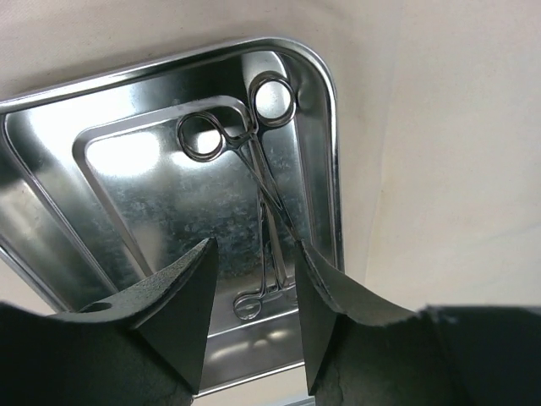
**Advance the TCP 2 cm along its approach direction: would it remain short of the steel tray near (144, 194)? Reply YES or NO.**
YES

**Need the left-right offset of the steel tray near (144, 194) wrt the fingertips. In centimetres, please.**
6.8 cm to the left

